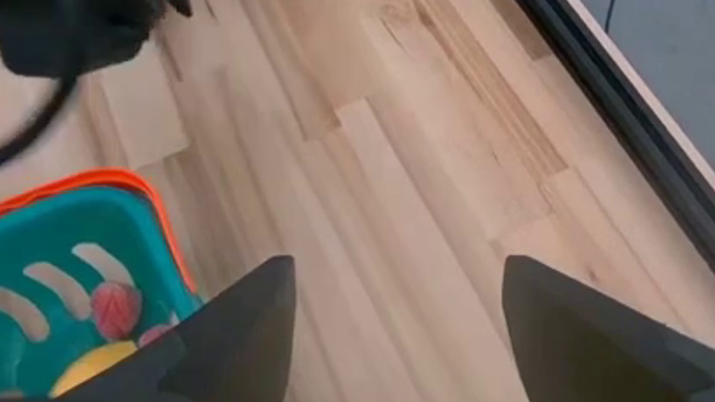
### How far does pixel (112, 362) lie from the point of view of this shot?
0.308 m

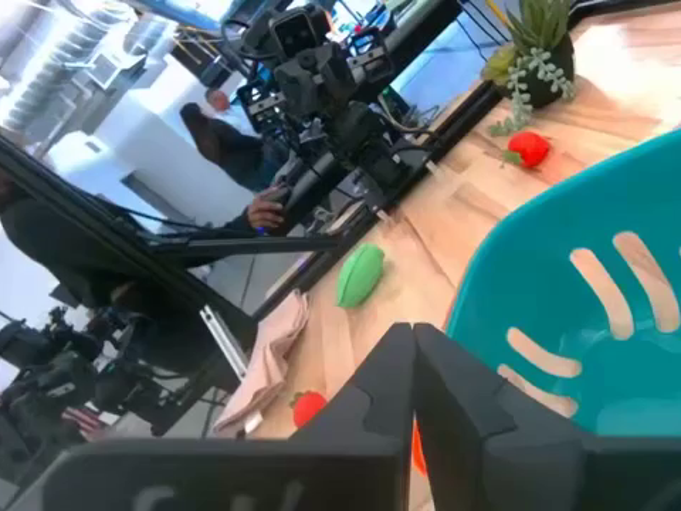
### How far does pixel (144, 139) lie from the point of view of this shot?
4.542 m

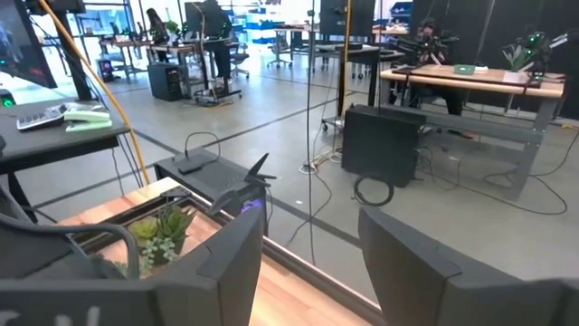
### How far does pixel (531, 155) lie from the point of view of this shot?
2.080 m

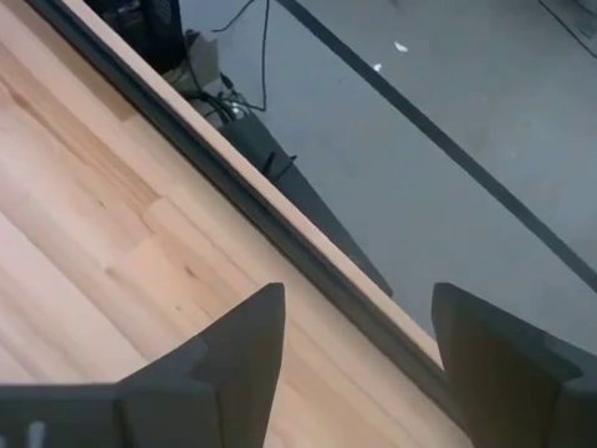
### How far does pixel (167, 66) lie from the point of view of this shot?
1.216 m

